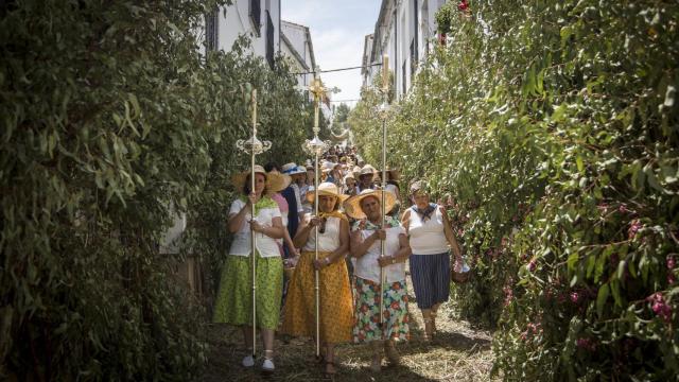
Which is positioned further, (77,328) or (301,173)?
(301,173)

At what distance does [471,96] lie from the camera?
4.48 m

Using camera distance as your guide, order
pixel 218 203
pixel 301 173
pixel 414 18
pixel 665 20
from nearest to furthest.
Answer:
1. pixel 665 20
2. pixel 218 203
3. pixel 301 173
4. pixel 414 18

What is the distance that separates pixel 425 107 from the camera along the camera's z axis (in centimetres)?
741

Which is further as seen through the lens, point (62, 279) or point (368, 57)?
point (368, 57)

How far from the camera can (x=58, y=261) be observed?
3055mm

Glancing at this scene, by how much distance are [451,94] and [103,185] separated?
10.4ft

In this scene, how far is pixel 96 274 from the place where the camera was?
11.2ft

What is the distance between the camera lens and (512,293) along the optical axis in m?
4.09

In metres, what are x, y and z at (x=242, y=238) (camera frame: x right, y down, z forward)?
(-0.83, 0.40, 5.97)

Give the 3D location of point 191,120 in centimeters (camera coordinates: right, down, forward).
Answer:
(-76, -36, 356)

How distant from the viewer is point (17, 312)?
3111mm

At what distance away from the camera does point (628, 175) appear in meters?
3.07

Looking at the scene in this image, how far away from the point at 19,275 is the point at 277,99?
752 centimetres

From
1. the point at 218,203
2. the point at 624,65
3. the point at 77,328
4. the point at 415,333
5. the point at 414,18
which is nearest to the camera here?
the point at 624,65

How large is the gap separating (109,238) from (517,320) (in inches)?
86.7

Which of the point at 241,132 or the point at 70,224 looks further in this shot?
the point at 241,132

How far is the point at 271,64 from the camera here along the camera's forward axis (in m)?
17.3

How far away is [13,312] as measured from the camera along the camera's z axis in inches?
110

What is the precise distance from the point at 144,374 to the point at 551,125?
2.74 m

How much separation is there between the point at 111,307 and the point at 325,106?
55.5 meters

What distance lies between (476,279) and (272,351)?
2.59 meters

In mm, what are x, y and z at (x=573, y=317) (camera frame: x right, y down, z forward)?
(1085, 588, 3230)
